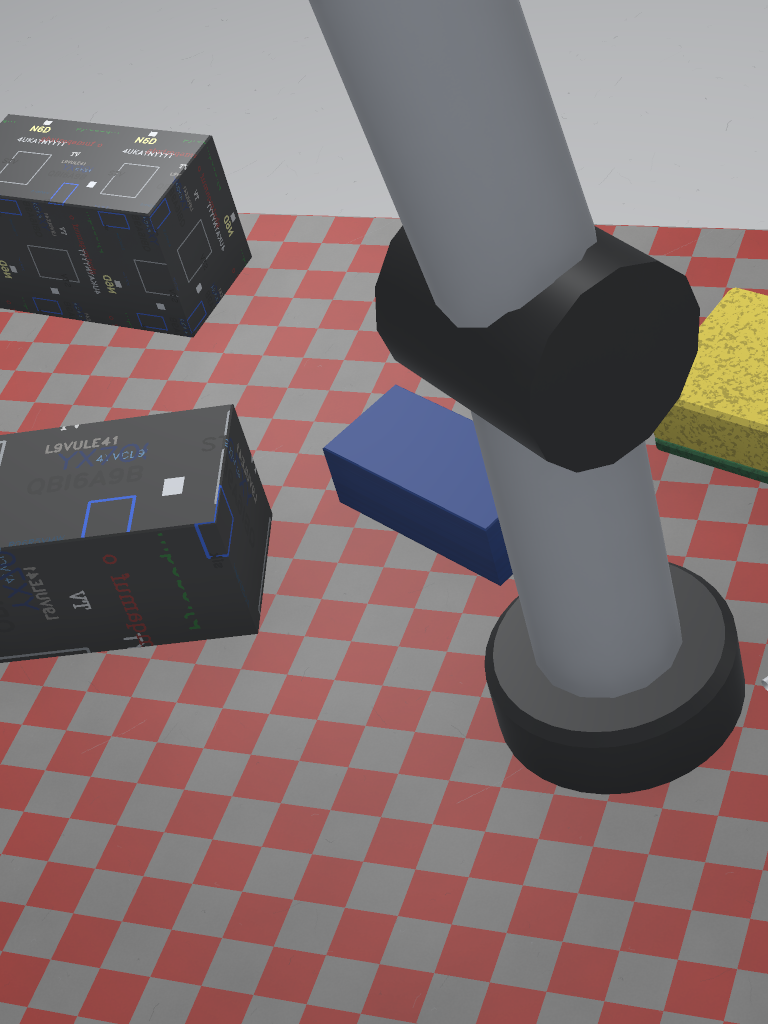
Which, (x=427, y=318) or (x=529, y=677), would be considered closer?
(x=427, y=318)

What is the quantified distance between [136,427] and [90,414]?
4.92 inches

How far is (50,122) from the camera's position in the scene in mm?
1102

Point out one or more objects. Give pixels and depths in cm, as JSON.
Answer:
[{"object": "box", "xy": [115, 224], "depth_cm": 104.3}]

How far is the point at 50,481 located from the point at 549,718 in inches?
9.42

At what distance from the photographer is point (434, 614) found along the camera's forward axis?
0.916m

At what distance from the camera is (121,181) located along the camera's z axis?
105.2cm

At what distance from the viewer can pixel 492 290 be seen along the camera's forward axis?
0.685 meters

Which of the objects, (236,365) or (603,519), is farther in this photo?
(236,365)

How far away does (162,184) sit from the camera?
1.043 meters

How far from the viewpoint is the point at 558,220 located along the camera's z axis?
0.676m

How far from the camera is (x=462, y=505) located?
35.78 inches

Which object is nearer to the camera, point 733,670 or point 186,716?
point 733,670

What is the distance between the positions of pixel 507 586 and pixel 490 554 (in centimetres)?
1.9

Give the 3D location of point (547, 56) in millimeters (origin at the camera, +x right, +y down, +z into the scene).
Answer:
(169, -471, 2339)

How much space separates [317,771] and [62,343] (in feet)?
1.050

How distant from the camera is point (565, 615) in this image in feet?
2.595

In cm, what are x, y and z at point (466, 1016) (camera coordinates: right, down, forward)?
(2.8, 17.3, 77.7)
